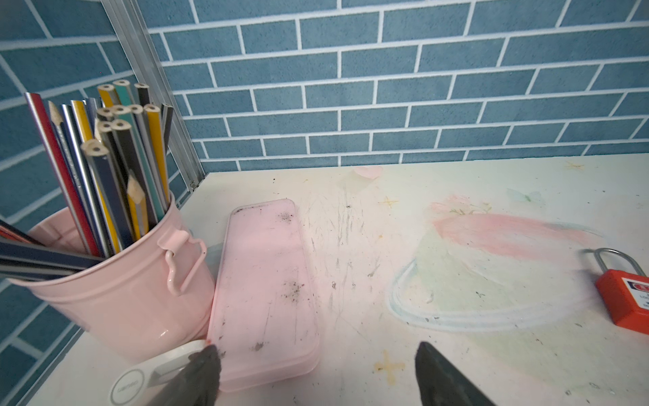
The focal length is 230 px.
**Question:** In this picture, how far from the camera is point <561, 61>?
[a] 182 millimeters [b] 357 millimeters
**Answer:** [b]

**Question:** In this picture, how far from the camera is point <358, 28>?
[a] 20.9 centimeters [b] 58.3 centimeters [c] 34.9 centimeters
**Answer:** [c]

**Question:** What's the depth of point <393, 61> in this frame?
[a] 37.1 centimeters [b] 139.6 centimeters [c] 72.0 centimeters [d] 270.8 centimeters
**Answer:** [a]

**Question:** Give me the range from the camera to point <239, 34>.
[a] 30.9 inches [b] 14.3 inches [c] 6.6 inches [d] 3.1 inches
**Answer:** [b]

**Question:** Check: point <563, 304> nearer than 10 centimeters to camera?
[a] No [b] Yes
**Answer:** [a]

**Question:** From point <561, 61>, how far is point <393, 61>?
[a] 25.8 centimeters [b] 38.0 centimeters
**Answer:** [a]

